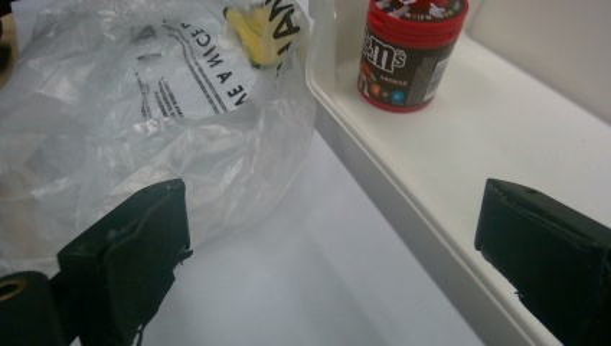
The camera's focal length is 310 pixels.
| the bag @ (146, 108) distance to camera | 9.7 inches |
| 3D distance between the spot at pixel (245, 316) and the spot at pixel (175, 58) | 9.1 inches |
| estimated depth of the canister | 8.2 inches |
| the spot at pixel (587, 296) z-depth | 2.4 inches |
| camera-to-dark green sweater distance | no dark green sweater visible |
